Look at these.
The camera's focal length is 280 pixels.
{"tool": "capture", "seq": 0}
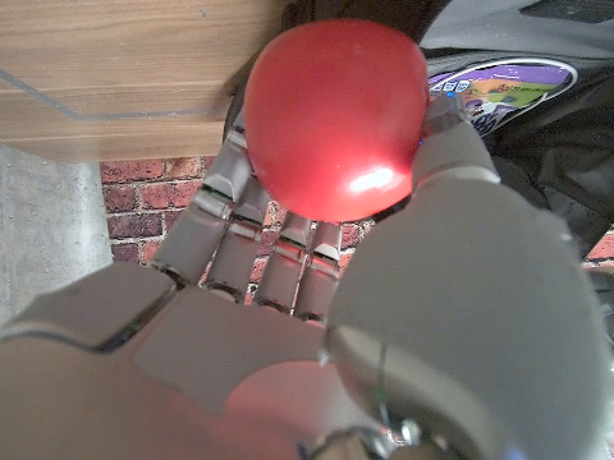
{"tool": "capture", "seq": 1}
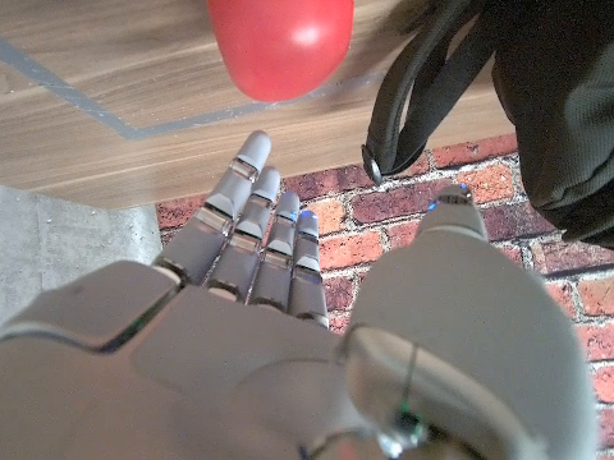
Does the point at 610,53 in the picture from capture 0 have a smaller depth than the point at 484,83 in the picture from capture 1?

Yes

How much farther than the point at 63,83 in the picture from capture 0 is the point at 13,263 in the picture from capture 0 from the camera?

Approx. 0.184 meters

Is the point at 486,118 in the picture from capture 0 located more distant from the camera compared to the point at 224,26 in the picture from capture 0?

Yes

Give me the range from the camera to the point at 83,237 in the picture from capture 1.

Approx. 0.481 meters

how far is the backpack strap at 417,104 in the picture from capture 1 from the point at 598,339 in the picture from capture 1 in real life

Approx. 0.518 meters

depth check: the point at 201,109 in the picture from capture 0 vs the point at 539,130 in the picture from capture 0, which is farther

The point at 201,109 in the picture from capture 0

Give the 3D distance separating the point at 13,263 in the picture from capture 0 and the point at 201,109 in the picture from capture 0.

Approx. 0.501 meters

